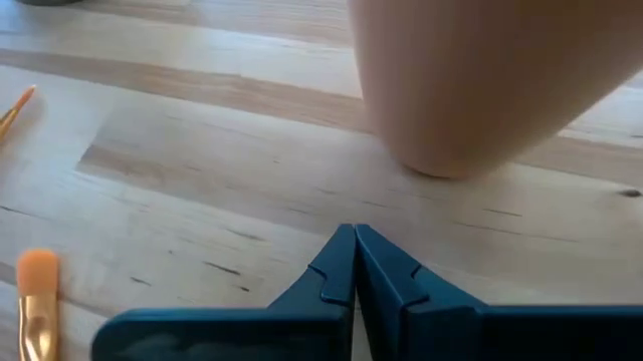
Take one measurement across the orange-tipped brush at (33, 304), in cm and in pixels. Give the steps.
Physical size ≈ 1.3 cm
Opposite edges: (19, 305), (59, 304)
Size in pixels = sqrt((59 - 19)^2 + (305 - 304)^2) = 40 px
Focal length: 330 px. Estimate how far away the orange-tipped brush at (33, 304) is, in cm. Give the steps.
Depth = focal length * physical size / size in pixels = 330 * 1.3 / 40 = 10.7 cm
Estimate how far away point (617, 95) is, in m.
0.126
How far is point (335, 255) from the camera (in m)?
0.080
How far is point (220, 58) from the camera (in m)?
0.153
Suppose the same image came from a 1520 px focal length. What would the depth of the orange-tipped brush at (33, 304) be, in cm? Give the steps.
Depth = focal length * physical size / size in pixels = 1520 * 1.3 / 40 = 49.4 cm
